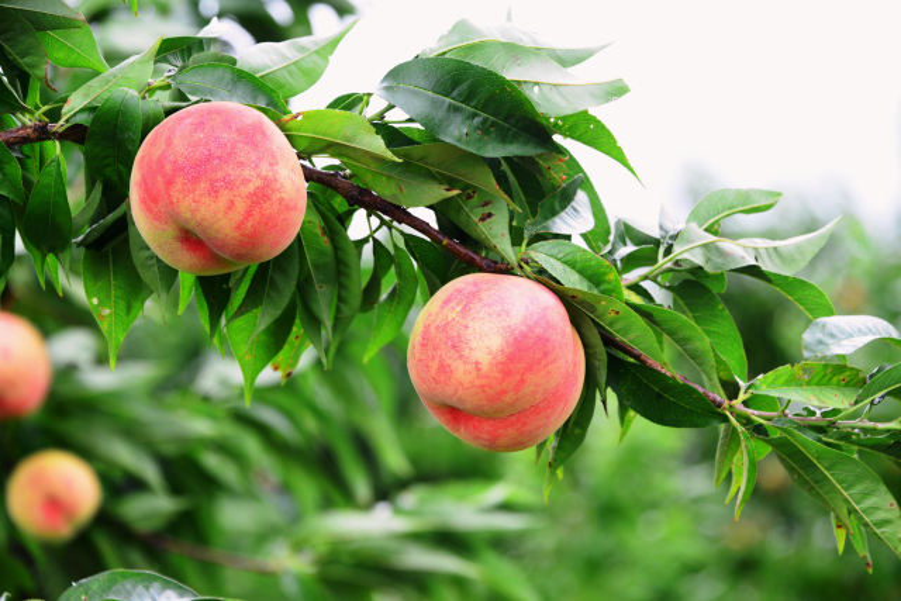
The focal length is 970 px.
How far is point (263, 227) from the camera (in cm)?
39.5
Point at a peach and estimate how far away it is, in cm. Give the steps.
Position in the image: (217, 189)
Edges: (131, 192), (306, 186)
Apparent span = √((306 − 131)² + (192 − 186)²) = 175 px
Actual span ≈ 7.1 cm
Depth = focal length × actual span ÷ apparent span = 970 × 7.1 ÷ 175 = 39.4 cm
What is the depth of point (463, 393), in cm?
42.2
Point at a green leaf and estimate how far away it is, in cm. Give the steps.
Position in the image: (508, 35)
Edges: (423, 51), (606, 47)
Apparent span = √((606 − 423)² + (51 − 47)²) = 183 px
Actual span ≈ 8.3 cm
Depth = focal length × actual span ÷ apparent span = 970 × 8.3 ÷ 183 = 44.0 cm
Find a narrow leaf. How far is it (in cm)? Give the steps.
Position in the image: (749, 249)
Edges: (673, 251), (825, 242)
Apparent span = √((825 − 673)² + (251 − 242)²) = 152 px
Actual span ≈ 7.3 cm
Depth = focal length × actual span ÷ apparent span = 970 × 7.3 ÷ 152 = 46.6 cm
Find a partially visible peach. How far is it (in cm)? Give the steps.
Position in the image: (496, 361)
Edges: (438, 292), (555, 429)
Apparent span = √((555 − 438)² + (429 − 292)²) = 180 px
Actual span ≈ 7.9 cm
Depth = focal length × actual span ÷ apparent span = 970 × 7.9 ÷ 180 = 42.6 cm
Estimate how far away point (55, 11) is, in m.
0.425
